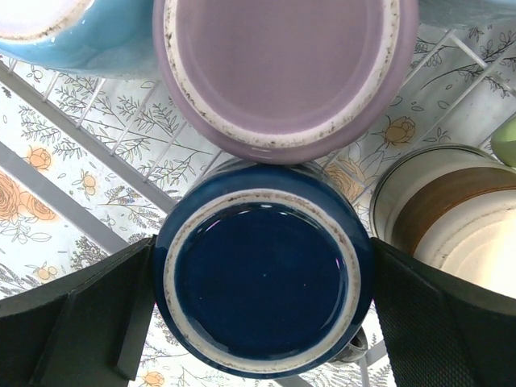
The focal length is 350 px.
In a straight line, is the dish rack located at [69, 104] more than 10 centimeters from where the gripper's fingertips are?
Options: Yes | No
Yes
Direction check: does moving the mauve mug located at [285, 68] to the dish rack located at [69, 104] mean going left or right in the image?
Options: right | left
left
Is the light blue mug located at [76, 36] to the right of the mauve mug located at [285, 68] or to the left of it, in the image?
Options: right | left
left
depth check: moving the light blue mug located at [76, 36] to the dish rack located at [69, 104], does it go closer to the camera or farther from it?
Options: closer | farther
farther
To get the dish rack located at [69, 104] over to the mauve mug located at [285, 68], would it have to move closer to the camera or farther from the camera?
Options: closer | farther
closer
